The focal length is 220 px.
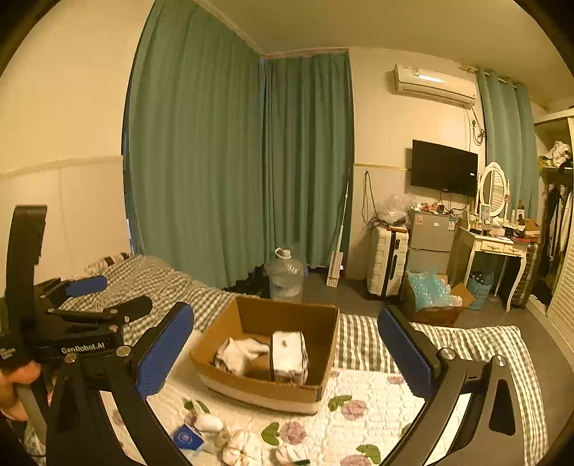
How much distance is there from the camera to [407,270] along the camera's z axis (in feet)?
5.278

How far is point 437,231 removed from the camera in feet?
4.881

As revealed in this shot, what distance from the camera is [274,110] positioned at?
2.063 metres

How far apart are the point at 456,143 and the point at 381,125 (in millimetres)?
802

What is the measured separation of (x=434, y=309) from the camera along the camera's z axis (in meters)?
1.179

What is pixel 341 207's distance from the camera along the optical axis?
2158 millimetres

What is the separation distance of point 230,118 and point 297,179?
942 millimetres

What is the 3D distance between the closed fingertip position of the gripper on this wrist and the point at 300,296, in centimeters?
171.2

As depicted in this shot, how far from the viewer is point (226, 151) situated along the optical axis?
63.54 inches

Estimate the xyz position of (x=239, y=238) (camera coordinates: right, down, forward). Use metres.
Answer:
(-0.426, -0.023, 1.962)

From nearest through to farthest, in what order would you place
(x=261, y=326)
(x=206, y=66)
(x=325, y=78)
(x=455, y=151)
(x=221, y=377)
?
(x=221, y=377) → (x=261, y=326) → (x=206, y=66) → (x=455, y=151) → (x=325, y=78)

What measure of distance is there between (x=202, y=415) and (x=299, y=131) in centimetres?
231.2

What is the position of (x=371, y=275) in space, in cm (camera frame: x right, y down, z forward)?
(72.6, 30.1, 178.9)

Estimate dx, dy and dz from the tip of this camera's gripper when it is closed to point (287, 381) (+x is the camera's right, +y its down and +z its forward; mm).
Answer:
(0, 161, 137)

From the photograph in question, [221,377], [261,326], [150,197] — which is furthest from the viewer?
[150,197]

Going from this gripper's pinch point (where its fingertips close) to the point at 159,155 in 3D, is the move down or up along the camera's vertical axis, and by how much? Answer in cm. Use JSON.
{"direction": "up", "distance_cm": 51.3}

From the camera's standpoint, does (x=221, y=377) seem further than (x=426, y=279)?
No

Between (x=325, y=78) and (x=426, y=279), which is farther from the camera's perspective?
(x=325, y=78)

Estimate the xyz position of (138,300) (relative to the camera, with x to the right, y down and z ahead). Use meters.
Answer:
(-0.131, 0.053, 0.158)

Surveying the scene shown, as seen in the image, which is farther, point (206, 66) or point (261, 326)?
point (206, 66)

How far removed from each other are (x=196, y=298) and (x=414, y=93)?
2.369 m

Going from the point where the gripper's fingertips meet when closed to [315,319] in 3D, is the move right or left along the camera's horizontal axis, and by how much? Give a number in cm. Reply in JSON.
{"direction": "right", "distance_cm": 5.8}

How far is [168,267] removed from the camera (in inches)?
32.20

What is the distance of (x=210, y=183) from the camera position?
1507 millimetres

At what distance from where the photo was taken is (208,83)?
48.65 inches

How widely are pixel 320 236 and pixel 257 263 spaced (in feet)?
2.354

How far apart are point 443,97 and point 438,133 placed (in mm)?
401
